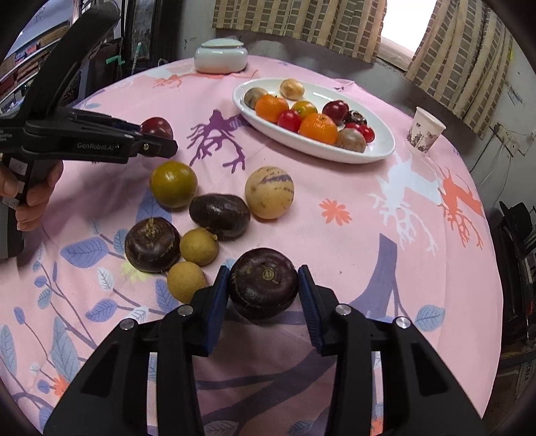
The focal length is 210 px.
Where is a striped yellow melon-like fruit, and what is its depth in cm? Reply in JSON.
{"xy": [268, 188], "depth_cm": 14.7}
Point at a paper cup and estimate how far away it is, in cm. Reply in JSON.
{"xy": [427, 127], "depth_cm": 26.4}
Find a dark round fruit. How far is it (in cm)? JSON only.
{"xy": [263, 279], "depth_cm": 10.7}
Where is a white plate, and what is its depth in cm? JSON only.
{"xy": [319, 96], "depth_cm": 34.1}
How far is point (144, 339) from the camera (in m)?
0.060
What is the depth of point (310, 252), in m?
0.159
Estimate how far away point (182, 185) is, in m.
0.149
